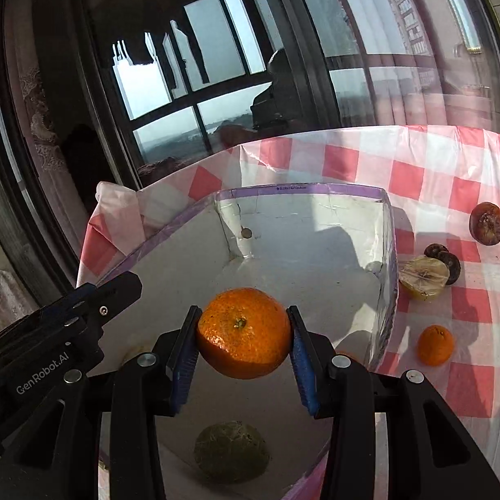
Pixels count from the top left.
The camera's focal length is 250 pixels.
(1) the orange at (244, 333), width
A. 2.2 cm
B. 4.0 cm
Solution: B
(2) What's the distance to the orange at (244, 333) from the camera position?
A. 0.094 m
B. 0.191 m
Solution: A
